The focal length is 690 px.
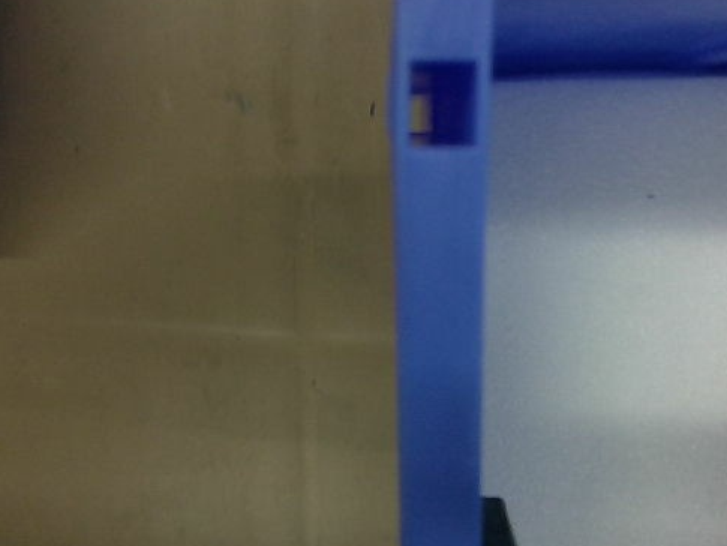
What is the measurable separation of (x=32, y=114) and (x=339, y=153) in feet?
0.482

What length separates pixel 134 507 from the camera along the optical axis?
0.390m

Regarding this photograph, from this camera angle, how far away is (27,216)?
0.353 meters

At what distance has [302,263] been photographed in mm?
340

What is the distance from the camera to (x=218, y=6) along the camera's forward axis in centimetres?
31.5

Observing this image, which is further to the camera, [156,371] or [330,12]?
[156,371]

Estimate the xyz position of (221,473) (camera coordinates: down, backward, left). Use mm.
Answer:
(108, -377, 77)

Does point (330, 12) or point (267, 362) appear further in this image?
point (267, 362)

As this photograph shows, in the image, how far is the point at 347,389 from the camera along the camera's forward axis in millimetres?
355

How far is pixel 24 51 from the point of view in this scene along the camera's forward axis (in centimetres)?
33.1

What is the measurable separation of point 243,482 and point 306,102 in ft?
0.665

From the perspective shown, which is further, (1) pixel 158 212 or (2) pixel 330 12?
(1) pixel 158 212

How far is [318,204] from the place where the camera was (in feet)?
1.089

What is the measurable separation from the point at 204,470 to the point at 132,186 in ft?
0.506

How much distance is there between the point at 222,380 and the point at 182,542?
104 millimetres

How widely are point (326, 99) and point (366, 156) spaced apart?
0.102 feet

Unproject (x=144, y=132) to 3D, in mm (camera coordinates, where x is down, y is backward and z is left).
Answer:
(-66, -334, 102)

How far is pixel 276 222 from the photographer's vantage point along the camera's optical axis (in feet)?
1.105

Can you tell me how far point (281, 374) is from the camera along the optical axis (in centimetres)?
35.7

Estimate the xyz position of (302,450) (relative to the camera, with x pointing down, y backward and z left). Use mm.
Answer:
(94, -367, 32)

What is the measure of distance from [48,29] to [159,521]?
259 millimetres
